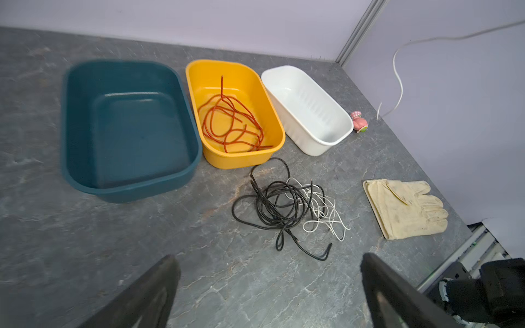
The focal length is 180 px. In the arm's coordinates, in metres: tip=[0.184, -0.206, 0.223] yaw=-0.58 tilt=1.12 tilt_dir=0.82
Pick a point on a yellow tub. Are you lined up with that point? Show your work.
Yellow tub: at (243, 83)
Going straight down, the gripper lands at: (213, 291)
Offset right in the picture ≈ 0.006 m
Offset up in the picture ≈ 0.412 m
Picture right, in the arm's axes = (cos(yaw), sin(yaw)) = (cos(-0.58), sin(-0.58)) = (0.836, -0.548)
Picture up, in the arm's axes = (-sin(yaw), cos(yaw)) = (0.548, 0.836)
Move = offset right × picture right + offset up × picture up = 0.006 × (0.836, -0.548) + 0.412 × (0.548, 0.836) = (0.231, 0.341) m
Goal = tip + move = (0.184, -0.206) + (0.231, 0.341) = (0.415, 0.135) m
Distance to move = √(0.231² + 0.341²) = 0.412 m
Lined up (within 0.02 m)? 0.412 ≥ 0.02, so no
